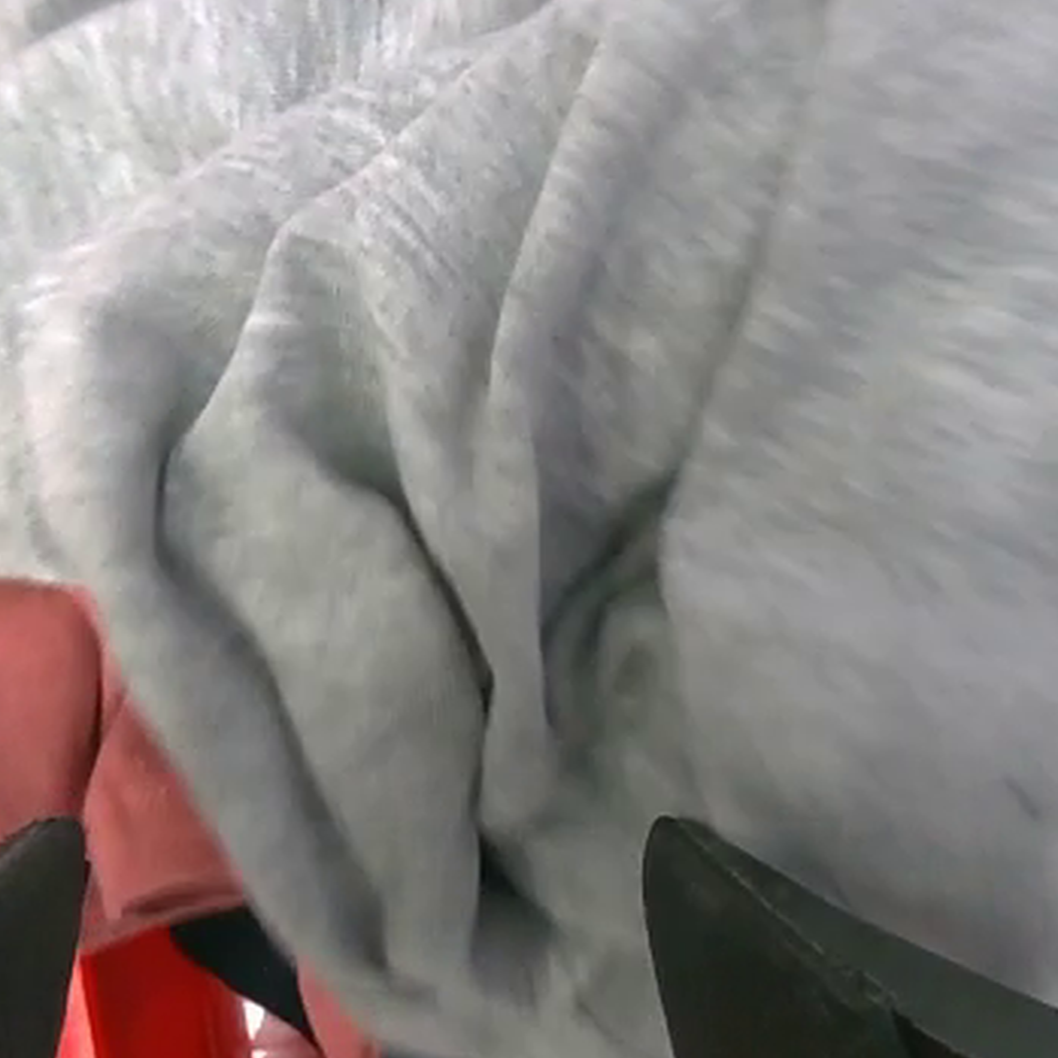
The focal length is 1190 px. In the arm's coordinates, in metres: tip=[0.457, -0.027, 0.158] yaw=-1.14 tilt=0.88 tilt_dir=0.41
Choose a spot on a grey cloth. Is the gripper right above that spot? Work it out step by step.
Grey cloth: at (568, 395)
Spot straight below the gripper: (361, 838)
Offset right in the image: about 0.024 m
Offset up in the image: about 0.052 m
Image right, in the arm's axes = (cos(yaw), sin(yaw)) = (cos(-1.14), sin(-1.14)) = (0.418, -0.909)
Image up, in the arm's axes = (-sin(yaw), cos(yaw)) = (0.909, 0.418)
Move = offset right * image right + offset up * image up = 0.024 * (0.418, -0.909) + 0.052 * (0.909, 0.418) = (0.057, 0.000) m
Target = tip + move = (0.457, -0.027) + (0.057, 0.000) = (0.514, -0.027) m
Length of the move = sqrt(0.057^2 + 0.000^2) = 0.057 m
Lined up (within 0.02 m)? 0.057 >= 0.02, so no
